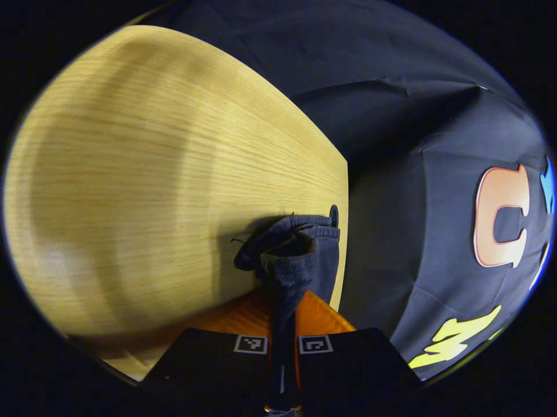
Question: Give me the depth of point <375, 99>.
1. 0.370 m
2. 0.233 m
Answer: 1

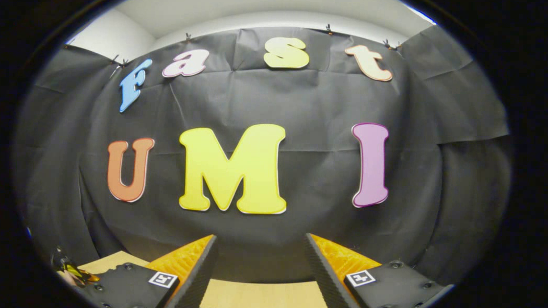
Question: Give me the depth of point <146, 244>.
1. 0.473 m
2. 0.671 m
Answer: 1

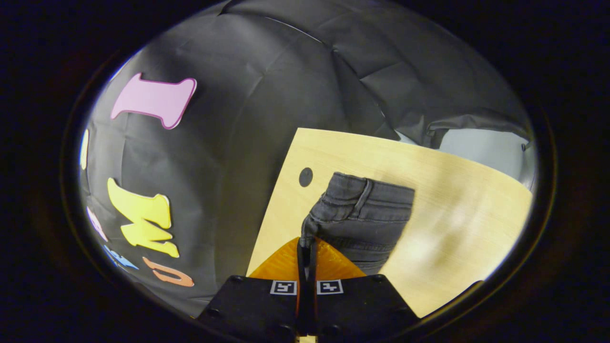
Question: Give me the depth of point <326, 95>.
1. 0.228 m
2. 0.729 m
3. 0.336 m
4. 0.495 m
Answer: 4

